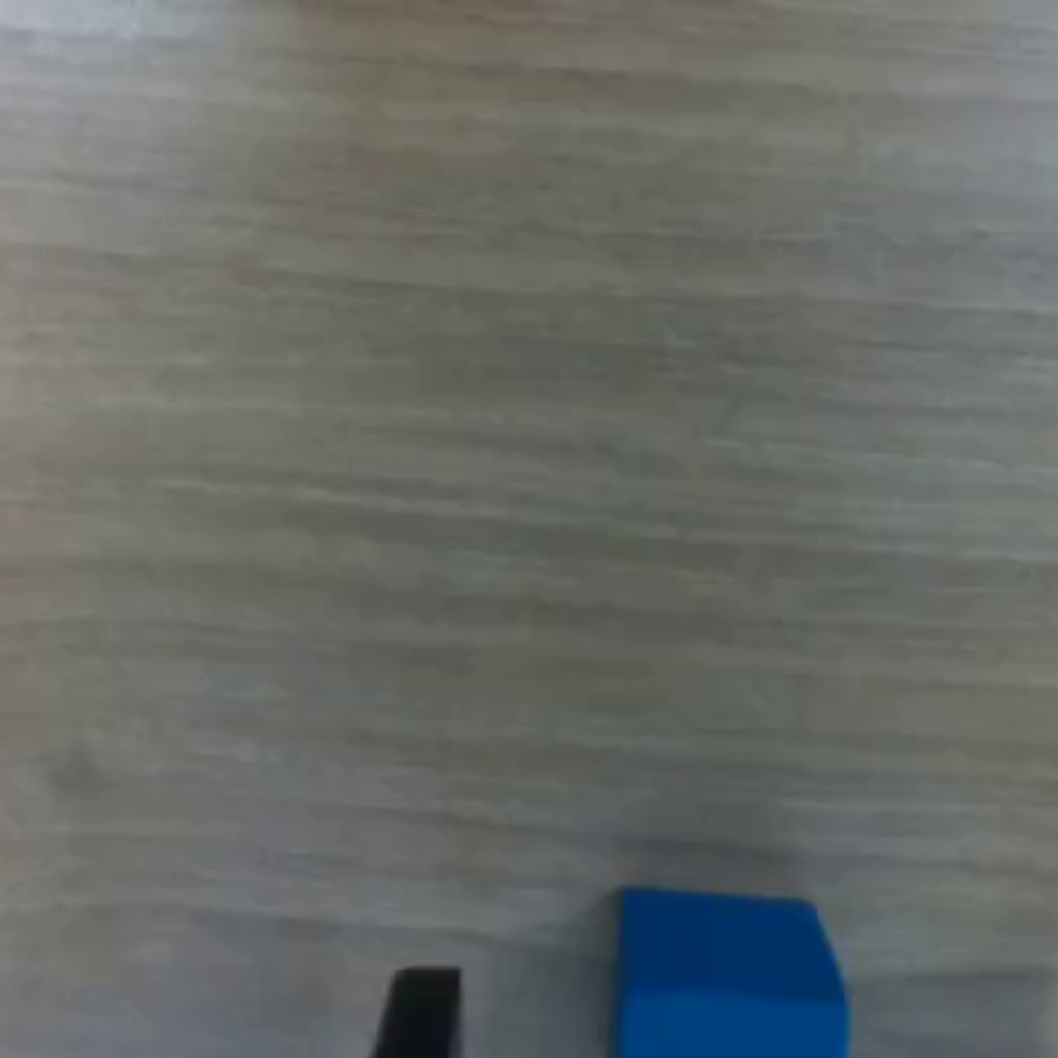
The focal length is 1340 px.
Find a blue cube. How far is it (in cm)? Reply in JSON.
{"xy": [726, 975], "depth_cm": 15.3}
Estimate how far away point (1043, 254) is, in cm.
15.8
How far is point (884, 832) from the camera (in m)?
0.172
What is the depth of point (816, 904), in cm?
17.4
